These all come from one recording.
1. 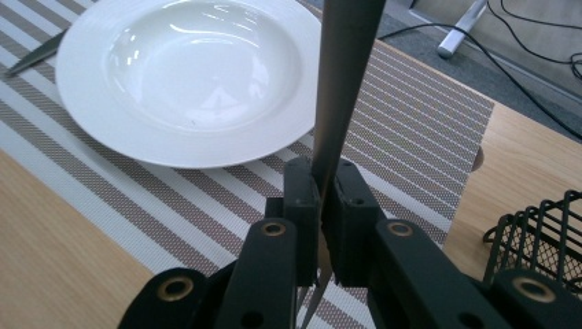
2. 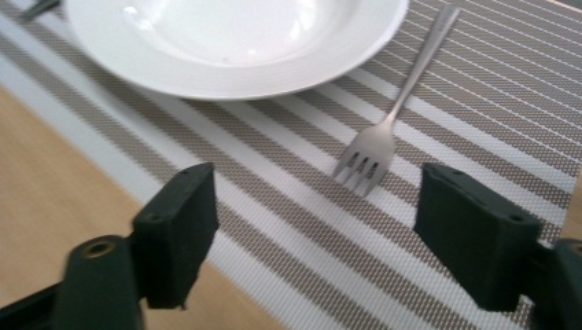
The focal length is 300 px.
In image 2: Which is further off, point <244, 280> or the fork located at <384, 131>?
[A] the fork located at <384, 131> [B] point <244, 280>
A
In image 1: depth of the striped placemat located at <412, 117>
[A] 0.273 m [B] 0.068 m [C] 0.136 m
A
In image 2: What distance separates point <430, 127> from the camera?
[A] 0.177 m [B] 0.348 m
A
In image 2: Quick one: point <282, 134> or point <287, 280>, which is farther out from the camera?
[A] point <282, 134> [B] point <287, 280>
A
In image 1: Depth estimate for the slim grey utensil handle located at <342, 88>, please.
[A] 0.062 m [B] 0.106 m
A
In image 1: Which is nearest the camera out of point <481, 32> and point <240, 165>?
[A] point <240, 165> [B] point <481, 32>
A
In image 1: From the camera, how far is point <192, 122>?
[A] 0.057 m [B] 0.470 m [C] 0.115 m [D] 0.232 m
D
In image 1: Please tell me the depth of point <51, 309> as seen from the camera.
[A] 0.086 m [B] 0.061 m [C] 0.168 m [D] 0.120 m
C
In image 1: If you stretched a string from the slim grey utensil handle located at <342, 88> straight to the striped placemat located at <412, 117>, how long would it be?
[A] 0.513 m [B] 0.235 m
B
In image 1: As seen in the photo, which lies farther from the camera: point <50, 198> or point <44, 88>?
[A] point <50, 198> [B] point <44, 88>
B
